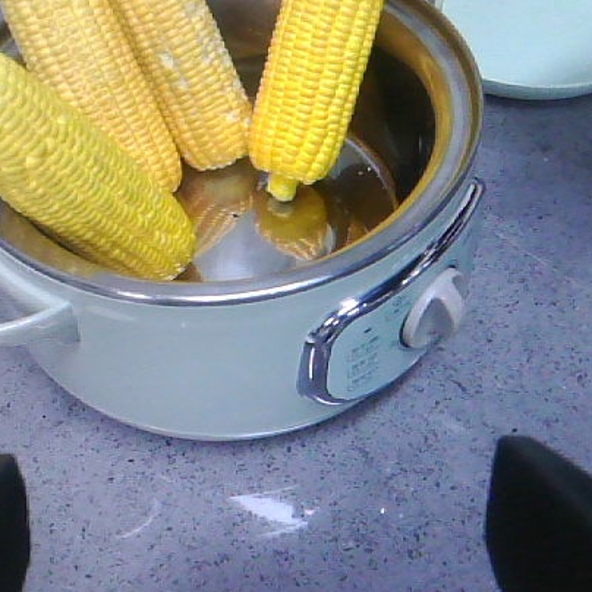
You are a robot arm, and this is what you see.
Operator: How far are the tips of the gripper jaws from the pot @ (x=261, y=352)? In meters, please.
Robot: 0.166 meters in a straight line.
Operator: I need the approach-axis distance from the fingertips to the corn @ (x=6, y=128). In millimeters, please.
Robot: 163 millimeters.
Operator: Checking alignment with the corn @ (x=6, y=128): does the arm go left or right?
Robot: left
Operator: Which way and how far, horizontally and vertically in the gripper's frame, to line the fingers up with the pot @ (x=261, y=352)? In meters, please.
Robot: Move the gripper 0.004 meters to the right and 0.048 meters down.
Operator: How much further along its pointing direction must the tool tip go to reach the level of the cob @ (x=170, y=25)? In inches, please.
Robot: Roughly 11.1 inches.
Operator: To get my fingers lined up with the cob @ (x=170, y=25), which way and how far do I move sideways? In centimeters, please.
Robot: It comes to 3.8 centimeters to the left.
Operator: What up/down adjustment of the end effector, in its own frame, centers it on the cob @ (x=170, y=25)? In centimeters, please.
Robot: For the arm to point straight at the cob @ (x=170, y=25), its up/down shift in gripper coordinates is 7.1 centimeters up.
